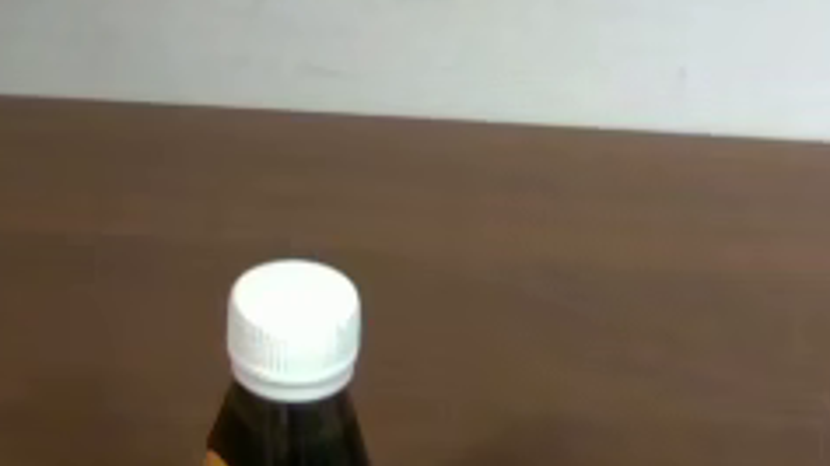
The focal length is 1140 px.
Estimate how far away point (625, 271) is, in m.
0.485
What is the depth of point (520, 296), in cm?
46.7
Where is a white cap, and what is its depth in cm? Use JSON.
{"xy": [299, 313], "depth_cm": 25.4}
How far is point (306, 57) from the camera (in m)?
0.623
